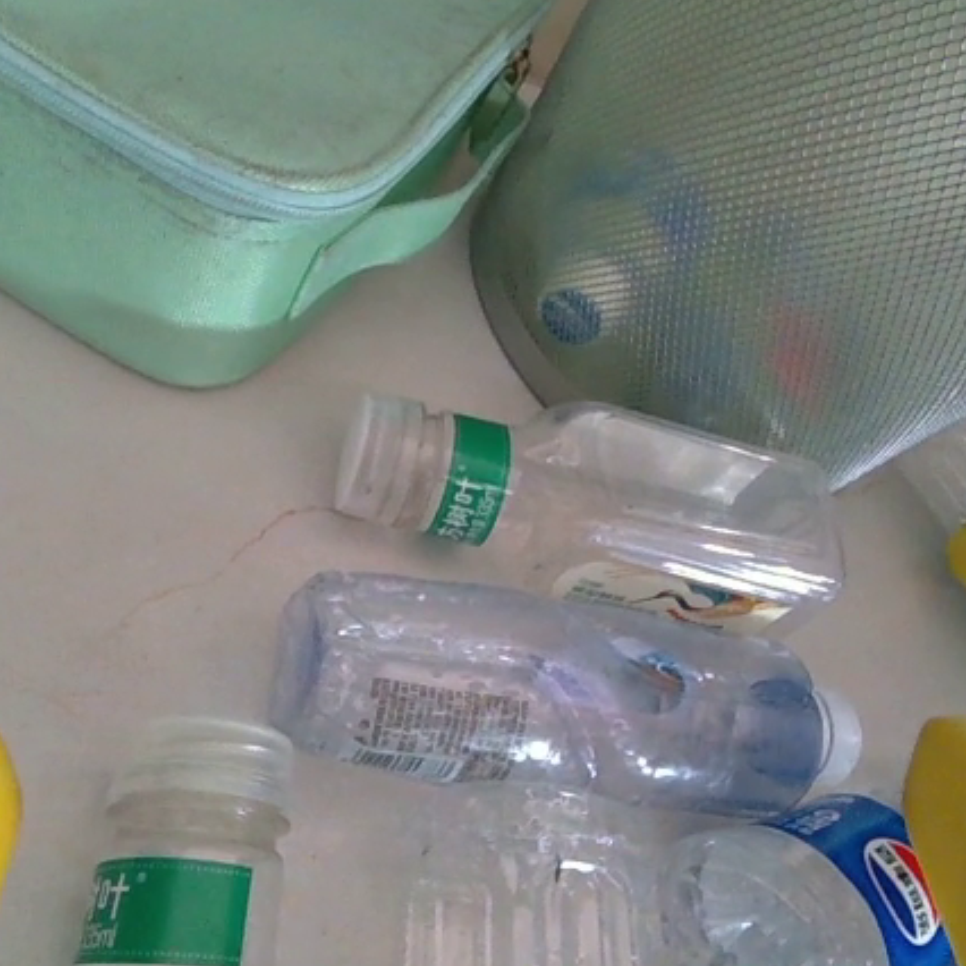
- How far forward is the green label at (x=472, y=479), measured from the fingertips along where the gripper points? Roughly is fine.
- Around 7 in forward.
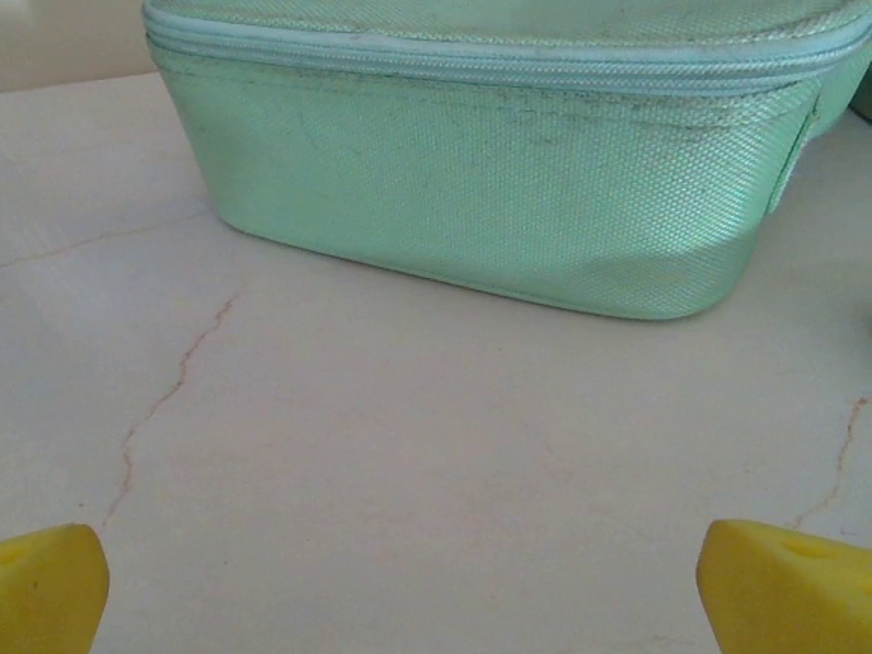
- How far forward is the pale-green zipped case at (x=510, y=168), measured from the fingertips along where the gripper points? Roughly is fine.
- Around 4 in forward.
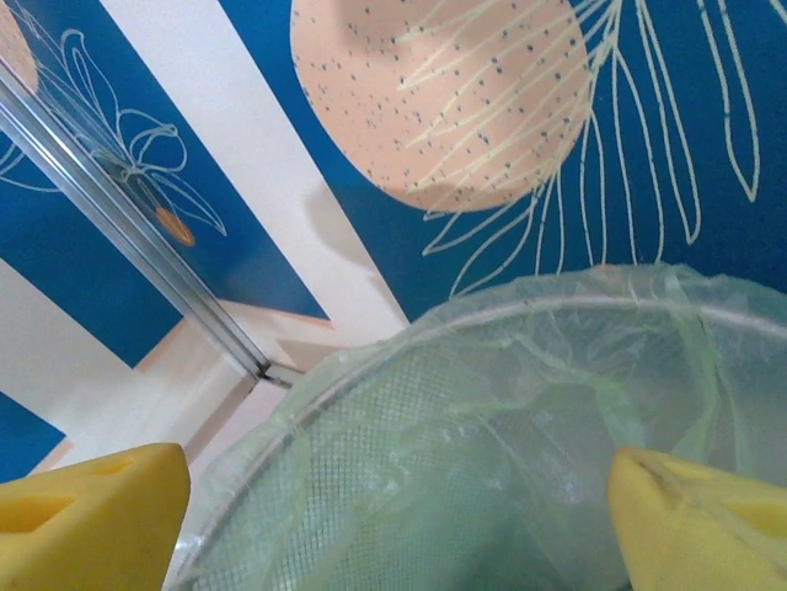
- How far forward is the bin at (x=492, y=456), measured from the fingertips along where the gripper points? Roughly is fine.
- Around 5 in forward.
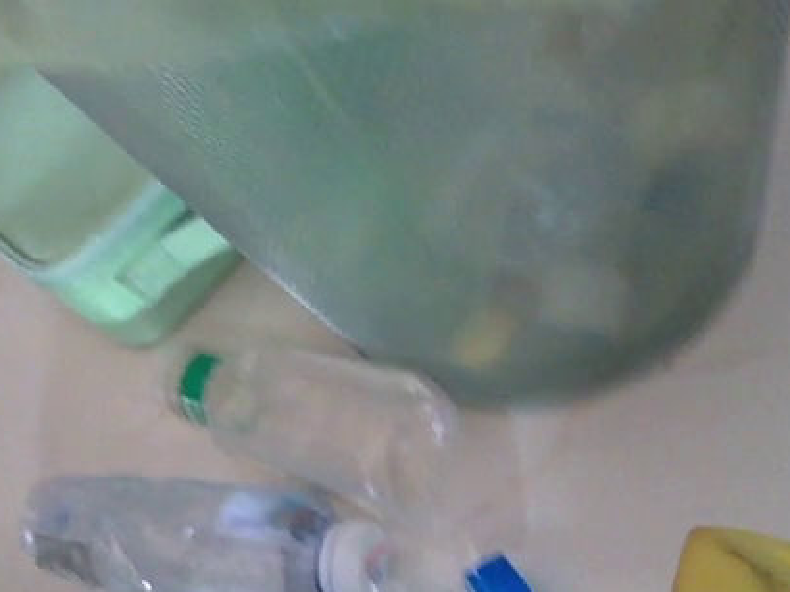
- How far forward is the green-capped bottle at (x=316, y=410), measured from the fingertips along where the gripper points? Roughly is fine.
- Around 8 in forward.
